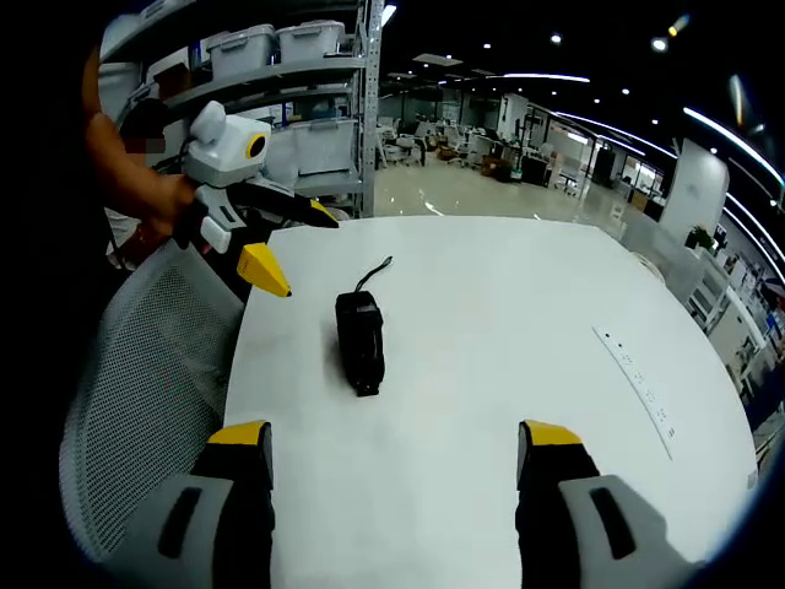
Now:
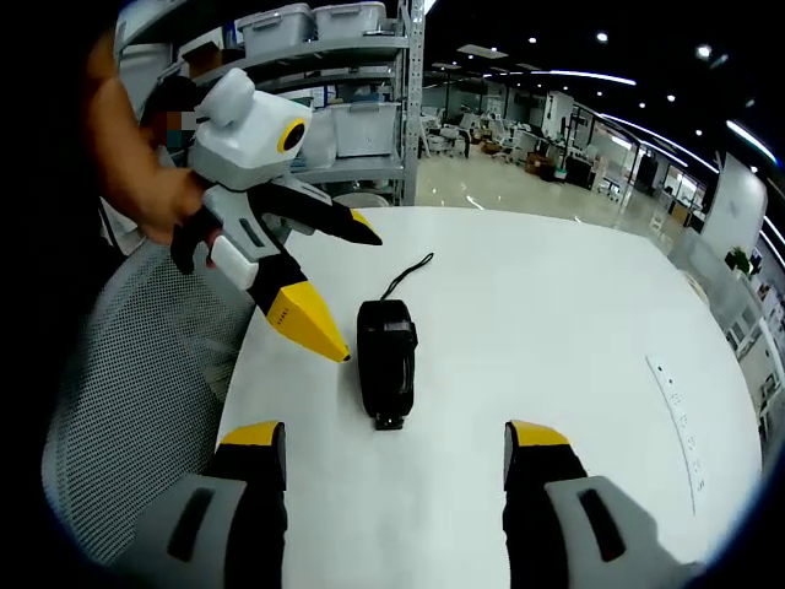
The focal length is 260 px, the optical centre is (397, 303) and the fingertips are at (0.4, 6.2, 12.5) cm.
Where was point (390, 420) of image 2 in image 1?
[368, 386]
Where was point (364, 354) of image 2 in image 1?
[343, 332]
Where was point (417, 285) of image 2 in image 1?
[381, 284]
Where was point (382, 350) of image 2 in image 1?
[356, 326]
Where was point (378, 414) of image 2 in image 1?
[358, 382]
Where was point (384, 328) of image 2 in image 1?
[357, 310]
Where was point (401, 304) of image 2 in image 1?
[368, 294]
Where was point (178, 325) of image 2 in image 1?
[179, 335]
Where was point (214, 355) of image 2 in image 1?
[208, 372]
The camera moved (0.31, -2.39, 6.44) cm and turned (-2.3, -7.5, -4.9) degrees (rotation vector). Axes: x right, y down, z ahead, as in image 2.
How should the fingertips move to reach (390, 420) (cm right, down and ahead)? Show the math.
Match in image 1: (368, 386)
Lens distortion: too large to triangulate
Depth by eye ~ 20.9 cm
Right of the camera ~ -0.6 cm
Down from the camera ~ 10.1 cm
From the fingertips = (right, down, depth) - fingertips = (-0.6, 10.1, 20.9) - (0.4, 6.2, 12.5) = (-1.0, 3.9, 8.4) cm
Between the fingers? no
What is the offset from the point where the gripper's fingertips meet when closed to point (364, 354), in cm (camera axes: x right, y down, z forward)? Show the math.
Match in image 1: (343, 332)
Lens distortion: small
Without the rotation = (343, 332) rotated by (2.3, 7.5, 4.9) degrees = (376, 318)
Shift in y = 318 - 354 = -36 px
Pixels from centre = 318 - 303 = 15 px
Depth = (focal length * move down - pixels from centre * move ahead) / shift = (260 * (-2.39) - 15 * 6.44) / (-36) = (-621.4 - 96.6) / (-36) = -718 / (-36) = 19.9 cm
Right of the camera = (x - centre x) * depth / focal length = (364 - 397) * 19.9 / 260 = -2.5 cm
Down from the camera = (y - centre y) * depth / focal length = (354 - 303) * 19.9 / 260 = 3.9 cm
From the fingertips = (right, down, depth) - fingertips = (-2.5, 3.9, 19.9) - (0.4, 6.2, 12.5) = (-2.9, -2.3, 7.4) cm
Between the fingers? no
